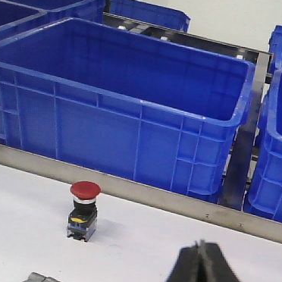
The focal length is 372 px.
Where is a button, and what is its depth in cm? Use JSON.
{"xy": [83, 211], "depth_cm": 50.4}
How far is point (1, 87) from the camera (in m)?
0.59
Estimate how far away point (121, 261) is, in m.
0.50
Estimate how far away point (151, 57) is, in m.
0.83
